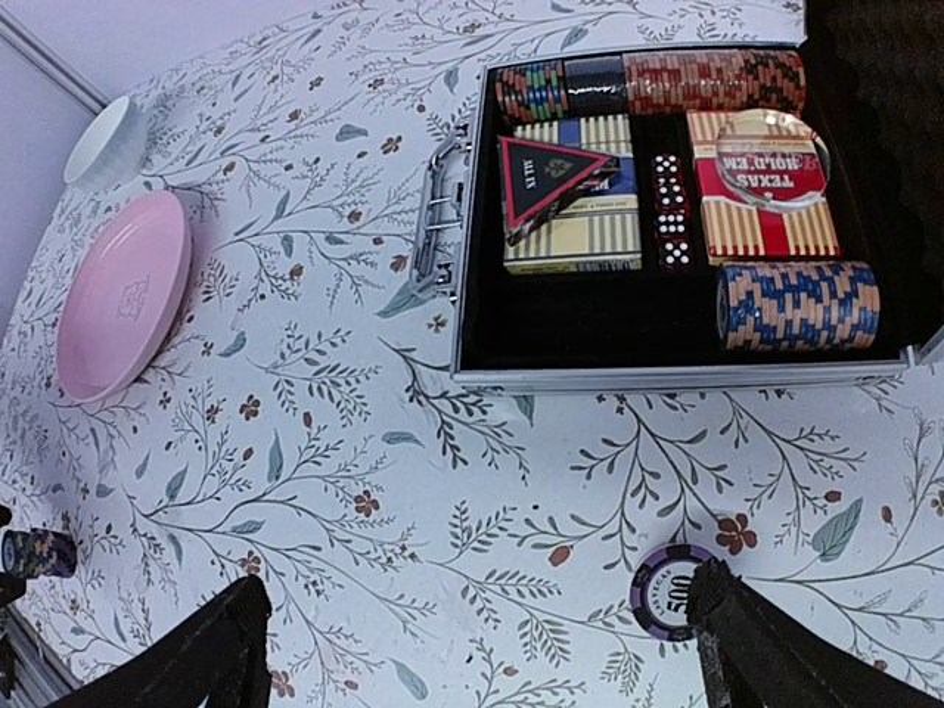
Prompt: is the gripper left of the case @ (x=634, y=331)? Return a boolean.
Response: True

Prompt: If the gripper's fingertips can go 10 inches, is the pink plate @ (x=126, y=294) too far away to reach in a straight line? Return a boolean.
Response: True

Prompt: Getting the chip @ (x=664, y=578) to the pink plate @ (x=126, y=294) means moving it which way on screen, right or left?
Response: Left.

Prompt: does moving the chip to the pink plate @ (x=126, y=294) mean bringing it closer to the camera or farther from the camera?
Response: Farther.

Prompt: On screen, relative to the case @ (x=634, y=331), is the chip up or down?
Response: Down.

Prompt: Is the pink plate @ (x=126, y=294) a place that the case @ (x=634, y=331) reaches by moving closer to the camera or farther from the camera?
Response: Farther.

